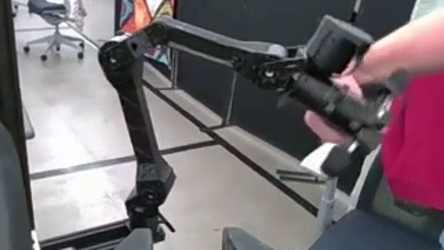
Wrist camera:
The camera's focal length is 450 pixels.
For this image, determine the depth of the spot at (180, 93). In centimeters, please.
412.6 cm

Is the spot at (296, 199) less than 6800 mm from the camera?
Yes

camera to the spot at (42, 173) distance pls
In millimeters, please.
2592 mm

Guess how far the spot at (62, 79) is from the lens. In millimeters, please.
4090 mm

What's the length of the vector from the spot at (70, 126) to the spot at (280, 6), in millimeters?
1666 mm

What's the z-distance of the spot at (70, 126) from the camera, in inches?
126.6 in

